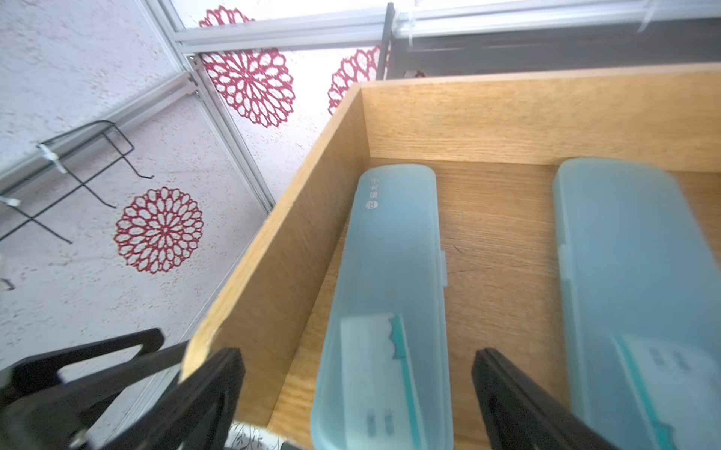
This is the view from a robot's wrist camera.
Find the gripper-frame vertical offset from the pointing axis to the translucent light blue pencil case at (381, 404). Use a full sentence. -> For the arm to point straight at the translucent light blue pencil case at (381, 404), its up/down shift in the gripper frame is 4.9 cm down.
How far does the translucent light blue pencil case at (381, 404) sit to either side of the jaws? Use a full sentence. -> The left-right offset of the translucent light blue pencil case at (381, 404) with respect to the end effector is 1.2 cm to the right.
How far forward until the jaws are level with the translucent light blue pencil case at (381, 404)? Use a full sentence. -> Along the gripper's pointing direction, the translucent light blue pencil case at (381, 404) lies ahead of the fingertips by 1.5 cm.
